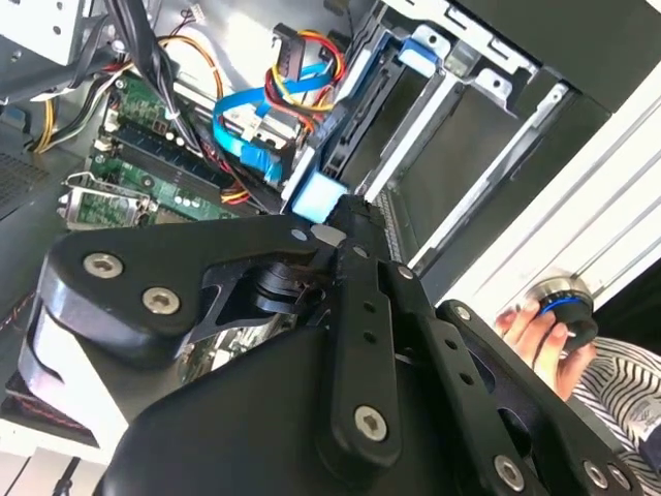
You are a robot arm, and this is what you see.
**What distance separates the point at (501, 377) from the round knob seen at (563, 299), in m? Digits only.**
0.38

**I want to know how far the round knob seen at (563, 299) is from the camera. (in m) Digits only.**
0.42

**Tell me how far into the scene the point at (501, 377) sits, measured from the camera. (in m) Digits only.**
0.10

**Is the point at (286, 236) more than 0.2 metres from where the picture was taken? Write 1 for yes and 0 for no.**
0

